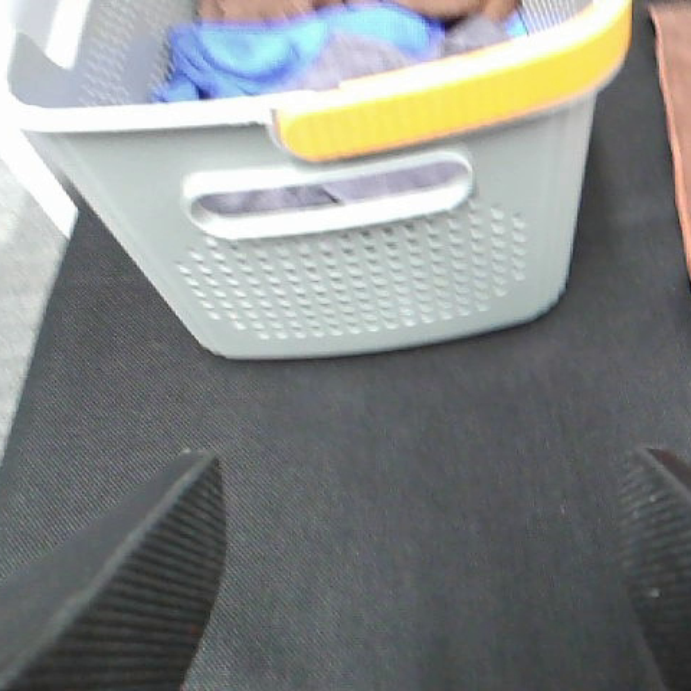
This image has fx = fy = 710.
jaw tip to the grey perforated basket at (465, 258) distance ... 244 millimeters
